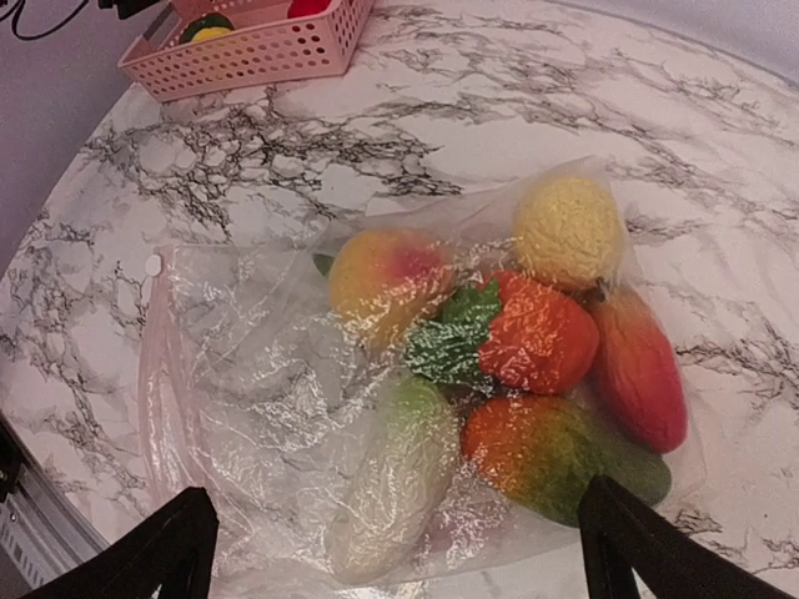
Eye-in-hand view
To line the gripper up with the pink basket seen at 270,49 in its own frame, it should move 123mm left and 144mm up.
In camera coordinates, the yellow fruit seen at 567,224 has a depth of 219mm.
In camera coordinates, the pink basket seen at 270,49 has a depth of 377mm.
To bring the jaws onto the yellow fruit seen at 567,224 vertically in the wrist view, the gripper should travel 25mm up.
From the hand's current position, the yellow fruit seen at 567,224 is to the right.
